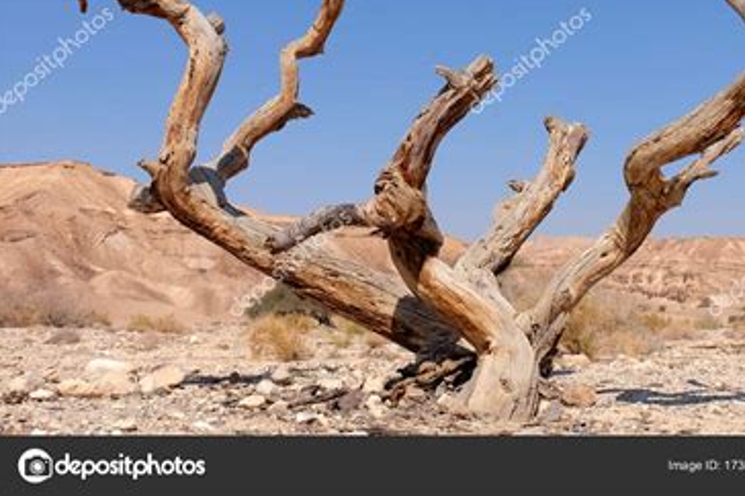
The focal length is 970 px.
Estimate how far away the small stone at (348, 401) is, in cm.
806.2
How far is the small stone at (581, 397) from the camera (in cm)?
857.8
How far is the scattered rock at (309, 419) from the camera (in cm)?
748.0
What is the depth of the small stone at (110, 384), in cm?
872.7
